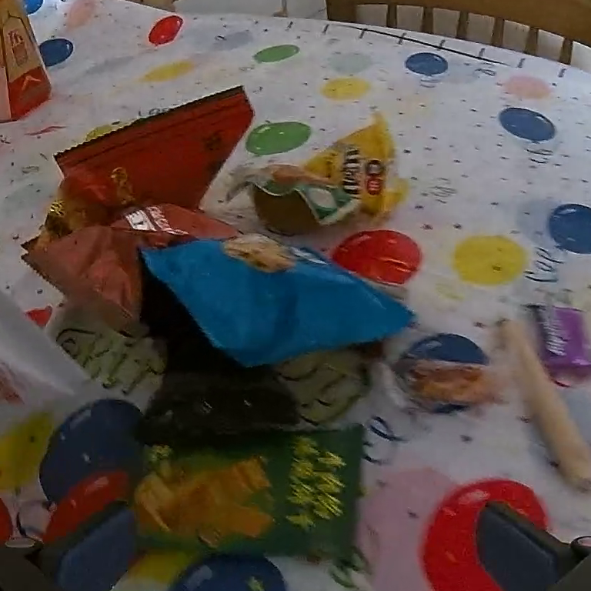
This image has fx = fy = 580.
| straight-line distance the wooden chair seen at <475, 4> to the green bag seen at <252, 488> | 78 cm |
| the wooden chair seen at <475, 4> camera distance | 67 cm |
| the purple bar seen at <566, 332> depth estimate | 23 cm |
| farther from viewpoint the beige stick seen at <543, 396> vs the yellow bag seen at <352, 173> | the yellow bag |
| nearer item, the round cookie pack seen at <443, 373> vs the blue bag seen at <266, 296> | the blue bag |
